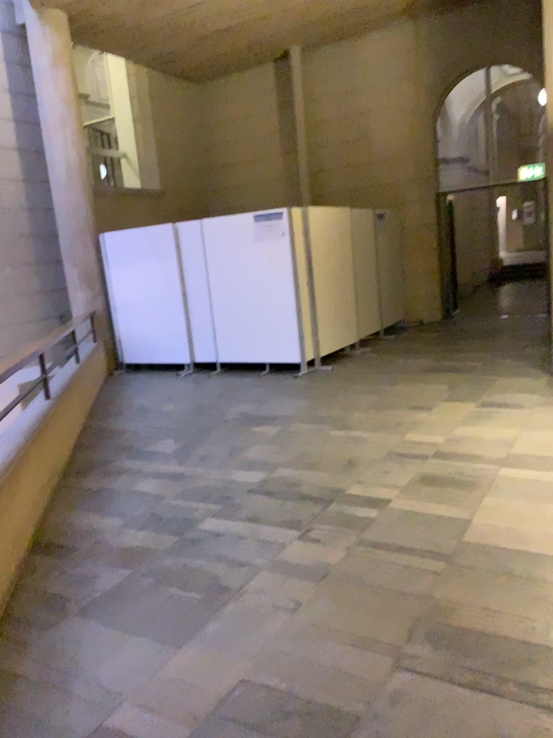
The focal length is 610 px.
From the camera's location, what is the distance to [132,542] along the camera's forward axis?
10.8 ft

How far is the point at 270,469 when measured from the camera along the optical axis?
13.7 feet

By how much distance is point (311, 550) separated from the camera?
9.85 feet

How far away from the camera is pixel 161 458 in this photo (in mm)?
4656

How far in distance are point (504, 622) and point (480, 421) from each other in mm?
2553

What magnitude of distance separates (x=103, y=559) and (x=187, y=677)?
1097mm

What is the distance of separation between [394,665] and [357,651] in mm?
150

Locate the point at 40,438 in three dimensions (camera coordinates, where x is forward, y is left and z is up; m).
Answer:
(3.95, 1.51, -0.50)

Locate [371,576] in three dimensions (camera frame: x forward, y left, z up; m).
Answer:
(2.72, -0.43, -0.95)

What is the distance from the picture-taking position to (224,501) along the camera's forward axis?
3.72 m

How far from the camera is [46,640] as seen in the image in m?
2.46

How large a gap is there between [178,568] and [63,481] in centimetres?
176

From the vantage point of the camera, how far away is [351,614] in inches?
96.7

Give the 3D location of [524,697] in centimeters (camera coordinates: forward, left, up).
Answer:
(193, -78, -106)

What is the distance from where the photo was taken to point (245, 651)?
2.28 m

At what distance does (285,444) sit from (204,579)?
1954 mm

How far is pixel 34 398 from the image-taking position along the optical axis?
15.7 feet

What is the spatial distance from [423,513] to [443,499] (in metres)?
0.22
